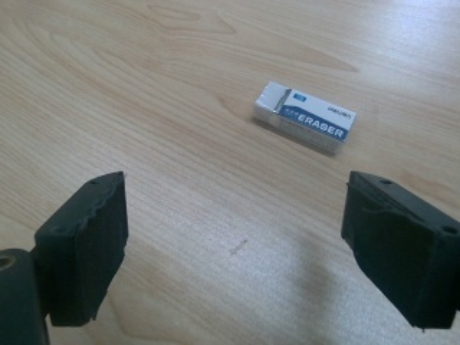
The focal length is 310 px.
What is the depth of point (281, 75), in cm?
16.6
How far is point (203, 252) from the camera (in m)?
0.123
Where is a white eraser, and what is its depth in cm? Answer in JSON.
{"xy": [311, 118], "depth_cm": 13.7}
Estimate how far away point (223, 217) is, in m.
0.130
